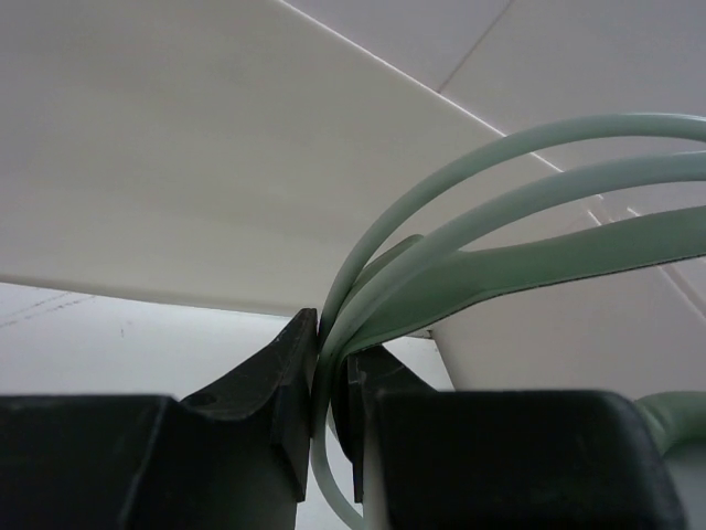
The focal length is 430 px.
Input: Verify: pixel (521, 313) has smaller depth from the camera than pixel (210, 322). Yes or no?
Output: no
Input: Verify: pixel (674, 74) has smaller depth from the camera than pixel (314, 106). Yes or no?
Output: no
Input: Verify: pixel (29, 63) has smaller depth from the camera than pixel (293, 378). Yes or no?
Output: no
Input: What's the z-distance of pixel (88, 233) from the camera? Spell it out.
Output: sixty-two centimetres
Input: how far pixel (674, 74) from pixel (29, 63)
Spell it out.
Output: ninety centimetres
